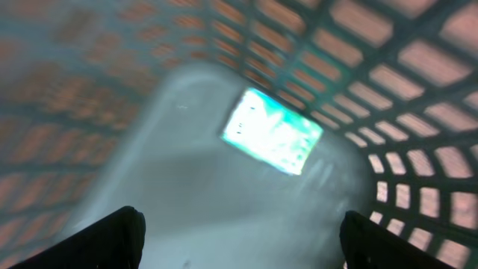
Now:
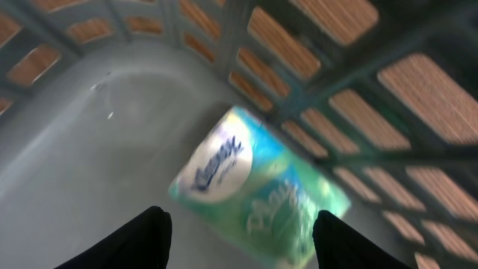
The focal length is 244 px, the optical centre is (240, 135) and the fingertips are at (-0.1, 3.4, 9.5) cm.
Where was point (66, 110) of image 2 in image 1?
[159, 110]
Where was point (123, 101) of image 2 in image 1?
[187, 98]
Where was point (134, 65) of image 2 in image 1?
[188, 76]
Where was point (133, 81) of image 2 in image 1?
[190, 87]
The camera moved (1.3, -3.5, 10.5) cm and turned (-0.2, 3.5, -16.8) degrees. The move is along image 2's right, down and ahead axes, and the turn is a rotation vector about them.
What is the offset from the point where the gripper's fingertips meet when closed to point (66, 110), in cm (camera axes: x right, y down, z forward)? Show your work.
In image 1: (159, 110)
Lens distortion: small
Corrected for the turn = (159, 110) rotated by (0.2, -3.5, 16.8) degrees = (153, 84)
Shift in x = 153 - 66 = 87 px
Pixels from centre = 153 - 240 = -87 px
Depth = (focal length · move right - pixels from centre · move ahead) / shift = (244 · 1.3 - (-87) · 10.5) / 87 = (317.2 - (-913.5)) / 87 = 1230.7 / 87 = 14.1 cm
Right of the camera ≈ -10.2 cm
Down from the camera ≈ -1.5 cm
Offset = (right, down, depth) - fingertips = (-10.2, -1.5, 14.1) - (-0.1, 3.4, 9.5) = (-10.1, -4.9, 4.6) cm
Is that point where the fingertips would close? no
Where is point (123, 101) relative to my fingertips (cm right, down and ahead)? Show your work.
In image 1: (187, 98)
Lens distortion: small
Corrected for the turn = (187, 98) rotated by (0.2, -3.5, 16.8) degrees = (185, 80)
Shift in x = 185 - 123 = 62 px
Pixels from centre = 185 - 240 = -55 px
Depth = (focal length · move right - pixels from centre · move ahead) / shift = (244 · 1.3 - (-55) · 10.5) / 62 = (317.2 - (-577.5)) / 62 = 894.7 / 62 = 14.4 cm
Right of the camera = (x - centre x) · depth / focal length = (123 - 240) · 14.4 / 244 = -6.9 cm
Down from the camera = (y - centre y) · depth / focal length = (101 - 135) · 14.4 / 244 = -2.0 cm
Offset = (right, down, depth) - fingertips = (-6.9, -2.0, 14.4) - (-0.1, 3.4, 9.5) = (-6.8, -5.4, 4.9) cm
Is that point where the fingertips would close? no
